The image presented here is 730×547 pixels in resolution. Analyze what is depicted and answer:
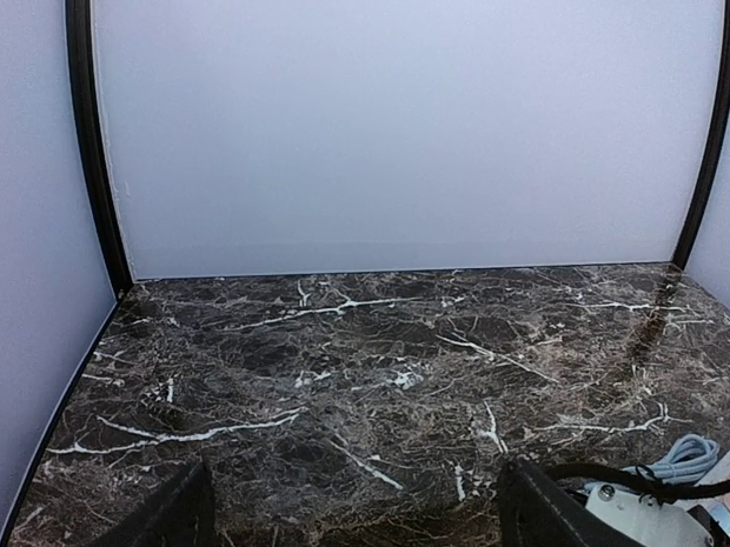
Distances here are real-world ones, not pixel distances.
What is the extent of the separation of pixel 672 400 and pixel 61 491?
2.294 ft

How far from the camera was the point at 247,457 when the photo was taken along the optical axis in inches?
13.55

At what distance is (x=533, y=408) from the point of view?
405 millimetres

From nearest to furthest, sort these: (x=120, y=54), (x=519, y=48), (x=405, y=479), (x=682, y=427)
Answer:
(x=405, y=479)
(x=682, y=427)
(x=120, y=54)
(x=519, y=48)

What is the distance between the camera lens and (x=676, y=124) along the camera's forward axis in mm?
615

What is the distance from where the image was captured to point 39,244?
0.395 meters

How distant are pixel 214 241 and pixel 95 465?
40.1cm

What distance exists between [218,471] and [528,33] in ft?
2.310

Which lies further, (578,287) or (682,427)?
(578,287)

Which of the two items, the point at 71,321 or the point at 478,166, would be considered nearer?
the point at 71,321

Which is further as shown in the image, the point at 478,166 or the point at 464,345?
the point at 478,166

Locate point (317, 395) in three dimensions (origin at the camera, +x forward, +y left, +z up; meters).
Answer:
(0.420, 0.051, -0.132)

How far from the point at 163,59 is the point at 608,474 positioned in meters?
0.740

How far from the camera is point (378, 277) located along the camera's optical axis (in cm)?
64.1

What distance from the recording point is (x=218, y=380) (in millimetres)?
428

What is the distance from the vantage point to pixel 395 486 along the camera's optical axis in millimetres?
326

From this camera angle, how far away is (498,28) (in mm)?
510

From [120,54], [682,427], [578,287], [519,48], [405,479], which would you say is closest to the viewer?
[405,479]

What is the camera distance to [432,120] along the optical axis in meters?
0.574

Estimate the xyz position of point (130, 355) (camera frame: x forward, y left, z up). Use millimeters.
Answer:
(448, 299, -106)

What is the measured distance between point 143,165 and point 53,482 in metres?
0.464

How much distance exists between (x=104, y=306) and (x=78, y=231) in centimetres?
14.0

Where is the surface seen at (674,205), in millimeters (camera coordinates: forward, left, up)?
(710, -690, 150)
